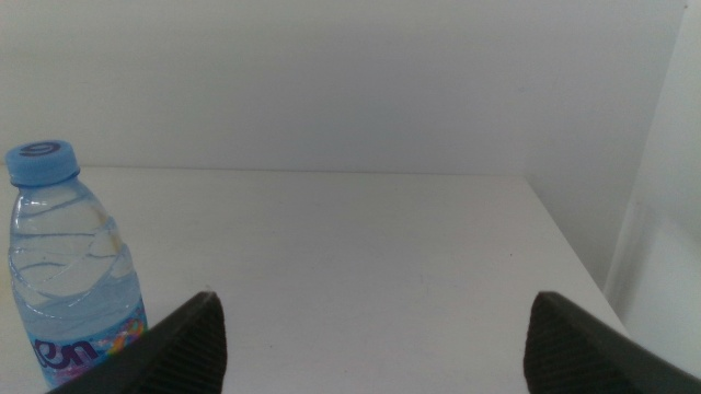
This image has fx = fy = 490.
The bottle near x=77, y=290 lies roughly 21.8 centimetres from the fingertips.
